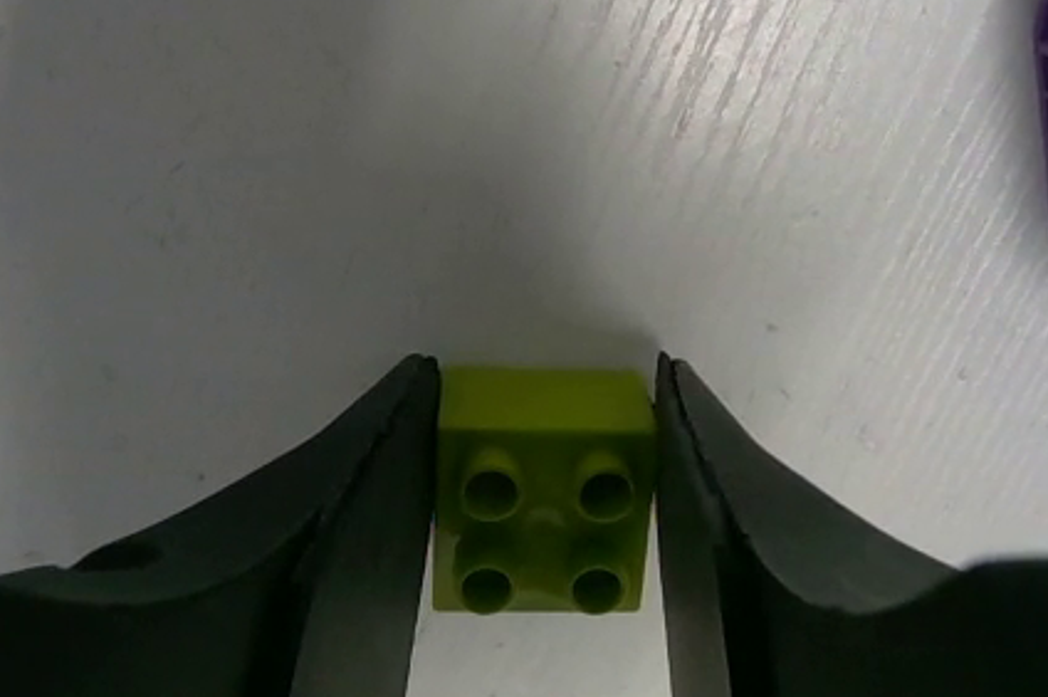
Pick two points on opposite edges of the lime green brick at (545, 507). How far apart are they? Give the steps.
Actual size ≈ 3.5 cm
Edges: (542, 611), (550, 369)
Size in pixels = √((550 - 542)² + (611 - 369)²) = 242 px
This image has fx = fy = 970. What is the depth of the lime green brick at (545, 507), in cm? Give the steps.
Distance = focal length × actual size / size in pixels = 970 × 3.5 / 242 = 14.0 cm
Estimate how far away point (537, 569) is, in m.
0.138
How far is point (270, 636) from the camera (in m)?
0.066
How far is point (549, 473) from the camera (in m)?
0.133
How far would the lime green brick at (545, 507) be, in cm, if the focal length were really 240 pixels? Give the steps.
Distance = focal length × actual size / size in pixels = 240 × 3.5 / 242 = 3.5 cm
